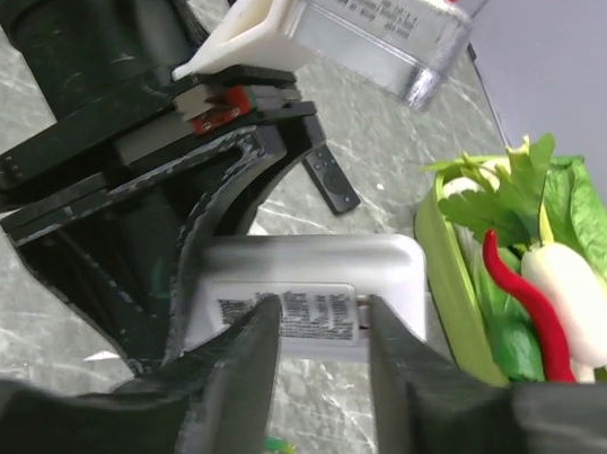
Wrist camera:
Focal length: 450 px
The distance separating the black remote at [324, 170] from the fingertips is 383 millimeters.
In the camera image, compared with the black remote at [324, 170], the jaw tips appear lower.
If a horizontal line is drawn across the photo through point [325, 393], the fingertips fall above it.
